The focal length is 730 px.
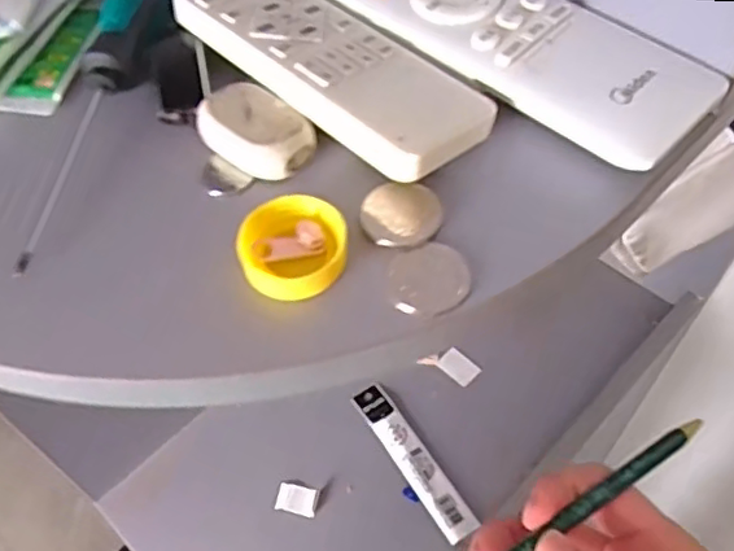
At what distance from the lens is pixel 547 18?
9.58 inches

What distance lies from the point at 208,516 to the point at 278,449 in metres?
0.082

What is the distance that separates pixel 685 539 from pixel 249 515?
42.6cm

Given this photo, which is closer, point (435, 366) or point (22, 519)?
point (435, 366)

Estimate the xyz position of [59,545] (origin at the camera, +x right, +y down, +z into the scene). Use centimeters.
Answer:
(-57.6, 50.5, 135.8)

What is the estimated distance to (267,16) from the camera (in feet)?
0.821

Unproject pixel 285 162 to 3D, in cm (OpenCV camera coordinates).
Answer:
(-2.5, -3.5, 22.7)

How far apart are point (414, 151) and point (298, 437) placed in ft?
1.631

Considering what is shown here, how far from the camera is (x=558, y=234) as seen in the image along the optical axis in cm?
21.9

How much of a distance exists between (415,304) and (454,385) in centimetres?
50.7

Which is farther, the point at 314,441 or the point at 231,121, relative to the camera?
the point at 314,441

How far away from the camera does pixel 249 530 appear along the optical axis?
63.0 cm

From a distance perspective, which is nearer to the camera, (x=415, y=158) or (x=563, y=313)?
(x=415, y=158)

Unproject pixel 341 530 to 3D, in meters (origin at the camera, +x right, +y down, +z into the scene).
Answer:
(-0.022, 0.218, 0.628)

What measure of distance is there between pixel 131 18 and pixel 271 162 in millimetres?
86

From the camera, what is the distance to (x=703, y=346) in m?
0.769

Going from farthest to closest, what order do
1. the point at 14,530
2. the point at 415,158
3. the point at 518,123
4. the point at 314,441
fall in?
the point at 14,530
the point at 314,441
the point at 518,123
the point at 415,158

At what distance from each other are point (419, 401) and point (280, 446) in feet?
0.450

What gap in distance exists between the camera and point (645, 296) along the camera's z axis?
70.7cm

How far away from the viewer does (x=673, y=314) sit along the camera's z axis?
2.288 feet

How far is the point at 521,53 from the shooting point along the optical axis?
235mm

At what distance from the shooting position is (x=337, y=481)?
0.649m

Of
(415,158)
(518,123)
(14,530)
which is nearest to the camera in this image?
(415,158)
